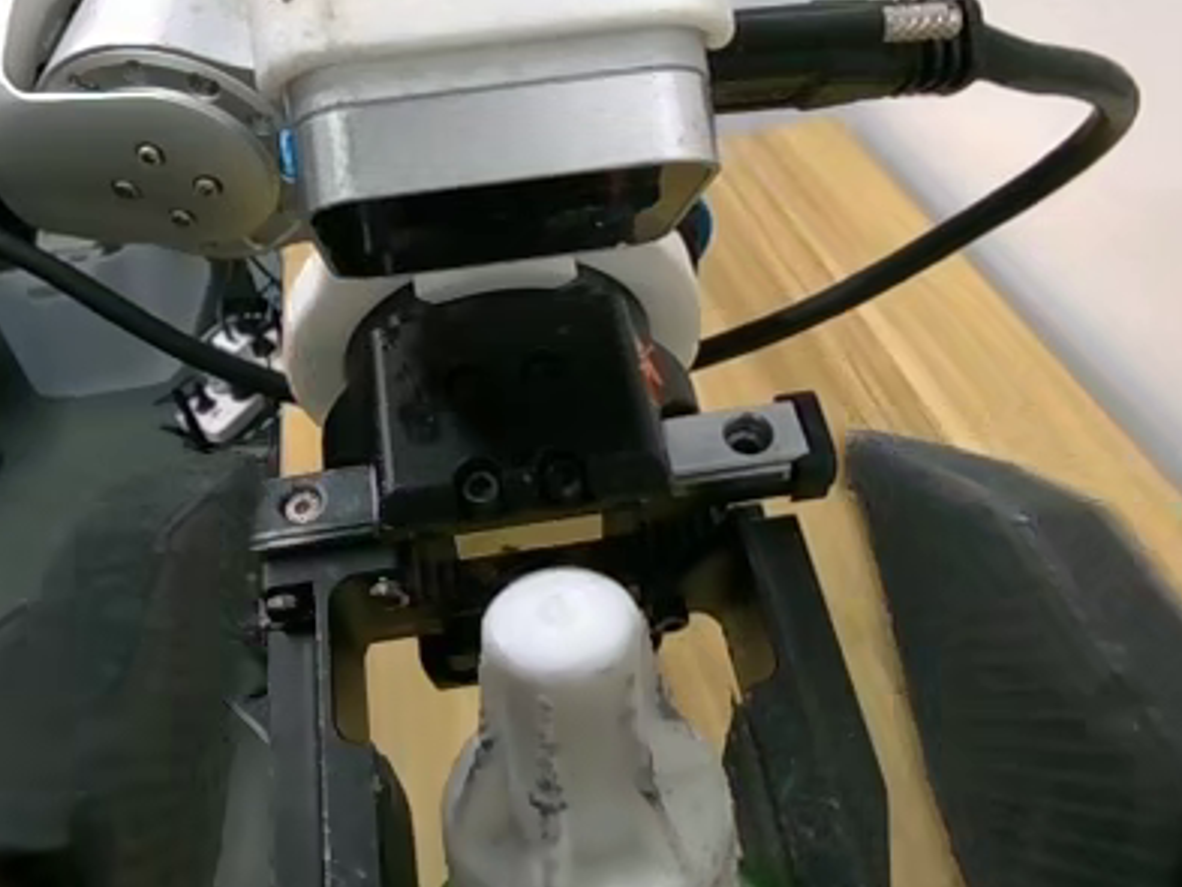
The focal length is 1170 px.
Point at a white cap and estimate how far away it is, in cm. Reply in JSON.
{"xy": [591, 807], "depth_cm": 9.7}
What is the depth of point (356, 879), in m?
0.125
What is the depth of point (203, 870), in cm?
8.0
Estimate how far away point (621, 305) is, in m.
0.156
